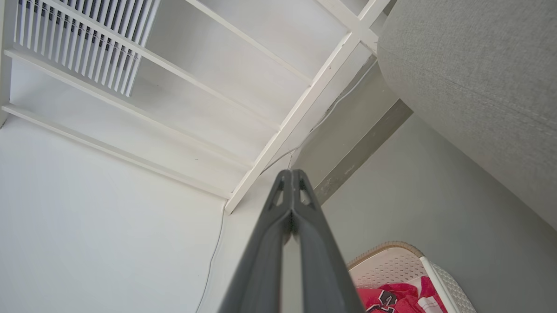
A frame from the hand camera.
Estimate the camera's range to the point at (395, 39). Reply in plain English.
Its depth is about 0.319 m.
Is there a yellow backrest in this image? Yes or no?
No.
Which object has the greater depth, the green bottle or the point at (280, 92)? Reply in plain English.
This photo doesn't show any green bottle.
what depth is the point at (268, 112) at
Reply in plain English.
Around 1.036 m.
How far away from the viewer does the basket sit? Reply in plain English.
Approximately 0.421 m.
